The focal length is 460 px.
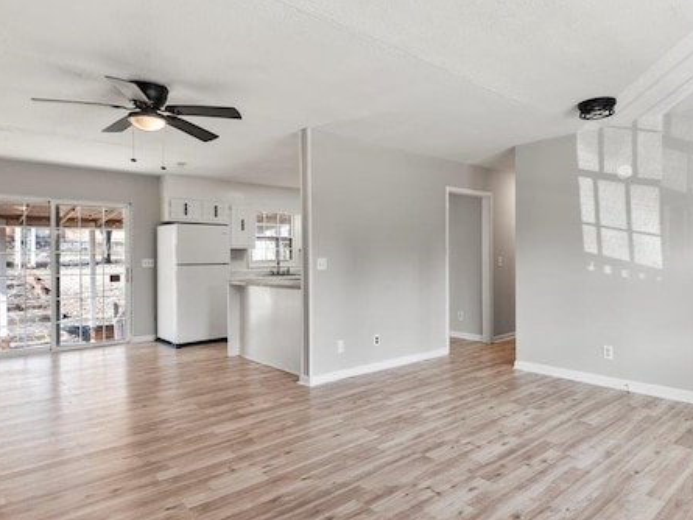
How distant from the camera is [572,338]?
15.0 feet

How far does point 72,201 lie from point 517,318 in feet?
19.9

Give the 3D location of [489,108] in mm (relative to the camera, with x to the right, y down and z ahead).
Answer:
(1200, -1261, 3866)

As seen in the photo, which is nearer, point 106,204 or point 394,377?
point 394,377

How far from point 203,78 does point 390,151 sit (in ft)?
8.06

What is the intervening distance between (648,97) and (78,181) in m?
6.79

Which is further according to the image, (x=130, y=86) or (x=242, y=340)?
(x=242, y=340)

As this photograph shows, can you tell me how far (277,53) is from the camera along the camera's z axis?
9.53ft

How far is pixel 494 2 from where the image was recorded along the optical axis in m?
2.30

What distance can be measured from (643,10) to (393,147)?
9.96ft

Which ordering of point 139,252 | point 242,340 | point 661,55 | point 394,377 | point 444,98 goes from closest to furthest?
point 661,55
point 444,98
point 394,377
point 242,340
point 139,252

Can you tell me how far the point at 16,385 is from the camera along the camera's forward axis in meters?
4.68

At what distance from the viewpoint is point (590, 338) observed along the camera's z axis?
4428 millimetres

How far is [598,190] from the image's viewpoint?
4373 mm

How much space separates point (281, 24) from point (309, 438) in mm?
2574

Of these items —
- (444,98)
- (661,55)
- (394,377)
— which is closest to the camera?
(661,55)

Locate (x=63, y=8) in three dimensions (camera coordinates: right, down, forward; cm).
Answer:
(-141, -125, 239)

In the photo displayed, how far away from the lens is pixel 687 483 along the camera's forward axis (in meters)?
2.43

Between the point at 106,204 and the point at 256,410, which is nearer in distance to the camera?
the point at 256,410

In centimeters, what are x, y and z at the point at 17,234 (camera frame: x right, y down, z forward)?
(-434, -33, 622)

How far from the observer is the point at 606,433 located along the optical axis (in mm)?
3135

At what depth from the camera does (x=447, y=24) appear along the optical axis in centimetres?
254

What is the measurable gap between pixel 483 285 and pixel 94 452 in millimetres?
5120
